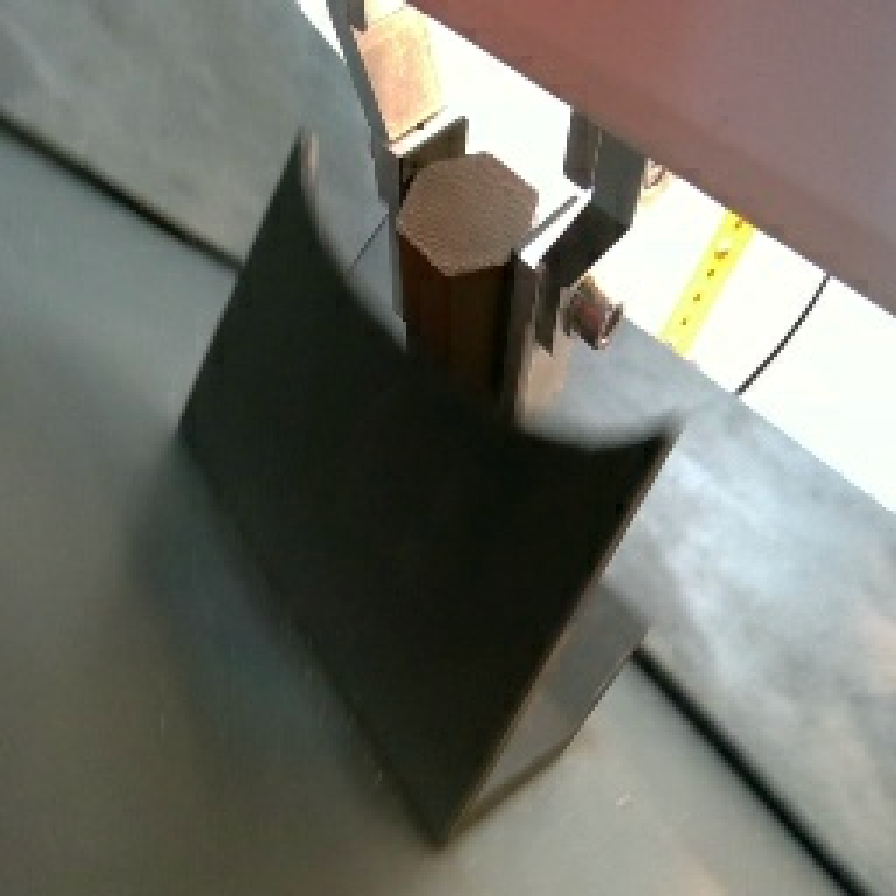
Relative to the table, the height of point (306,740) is 0 millimeters.
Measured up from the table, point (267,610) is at 0 millimeters.
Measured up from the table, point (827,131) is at 98 millimeters.
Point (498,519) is 46 millimeters above the table.
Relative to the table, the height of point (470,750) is 16 millimeters.
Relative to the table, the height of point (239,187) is 40 millimeters.
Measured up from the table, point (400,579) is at 25 millimeters.
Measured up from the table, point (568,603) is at 45 millimeters.
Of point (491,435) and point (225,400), point (491,435) is higher.
